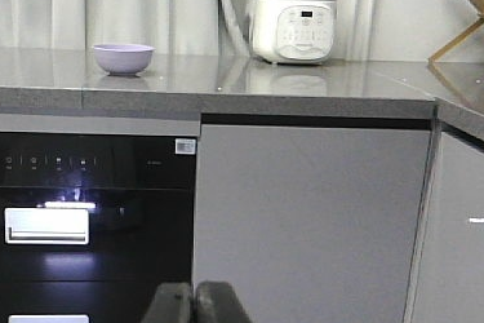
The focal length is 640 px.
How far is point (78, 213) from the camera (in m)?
1.290
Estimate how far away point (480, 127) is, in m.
1.087
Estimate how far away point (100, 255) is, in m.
1.320
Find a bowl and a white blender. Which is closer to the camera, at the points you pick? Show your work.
Bowl: at (121, 60), depth ≈ 132.9 cm
White blender: at (293, 18), depth ≈ 160.6 cm
Comparison: 132.9 < 160.6
Closer to the camera: bowl
